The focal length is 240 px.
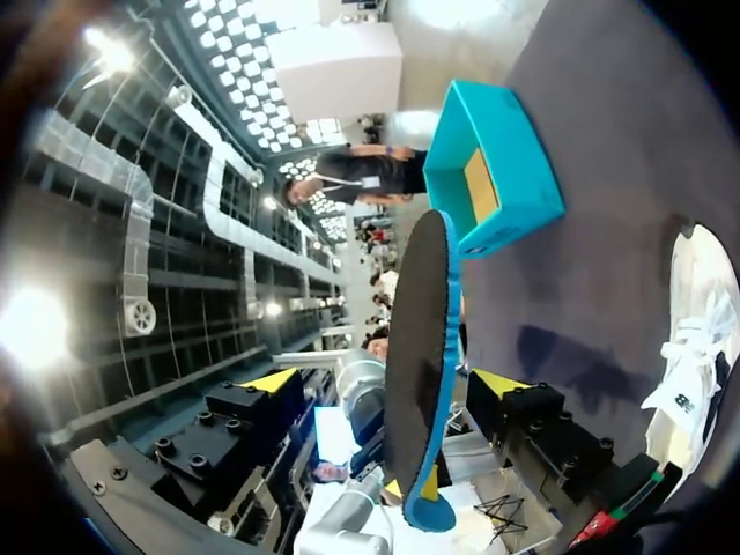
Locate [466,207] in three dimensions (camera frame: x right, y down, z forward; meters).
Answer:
(0.244, -0.233, 0.688)

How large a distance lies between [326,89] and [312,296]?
6335 mm

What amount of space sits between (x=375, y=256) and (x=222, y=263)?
177.28 inches

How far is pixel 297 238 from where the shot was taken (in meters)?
7.693

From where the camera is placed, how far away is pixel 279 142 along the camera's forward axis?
6.226 meters

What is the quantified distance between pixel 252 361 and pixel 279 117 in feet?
22.869

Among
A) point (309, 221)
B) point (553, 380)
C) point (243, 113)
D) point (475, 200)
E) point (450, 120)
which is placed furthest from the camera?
point (309, 221)

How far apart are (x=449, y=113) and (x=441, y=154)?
0.563ft

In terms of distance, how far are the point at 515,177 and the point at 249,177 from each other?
755.8cm

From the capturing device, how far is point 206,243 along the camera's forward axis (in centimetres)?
449.9

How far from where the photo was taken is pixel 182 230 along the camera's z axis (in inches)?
147.65

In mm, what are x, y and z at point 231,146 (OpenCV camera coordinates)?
(-4220, -3771, 4874)

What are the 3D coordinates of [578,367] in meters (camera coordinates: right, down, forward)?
(0.333, 0.144, 0.306)

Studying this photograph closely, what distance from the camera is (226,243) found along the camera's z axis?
5.154 m

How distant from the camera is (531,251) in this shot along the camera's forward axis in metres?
0.437

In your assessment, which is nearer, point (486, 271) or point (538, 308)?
point (538, 308)

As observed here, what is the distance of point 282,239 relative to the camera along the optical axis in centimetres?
734.2

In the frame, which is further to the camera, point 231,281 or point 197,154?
point 231,281

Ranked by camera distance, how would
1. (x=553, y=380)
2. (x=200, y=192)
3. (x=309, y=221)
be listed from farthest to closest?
(x=309, y=221) → (x=200, y=192) → (x=553, y=380)

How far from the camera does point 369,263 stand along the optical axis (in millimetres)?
7668

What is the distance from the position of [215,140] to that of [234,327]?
4.916 meters

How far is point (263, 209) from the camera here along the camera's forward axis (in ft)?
21.840

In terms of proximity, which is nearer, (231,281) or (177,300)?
(177,300)
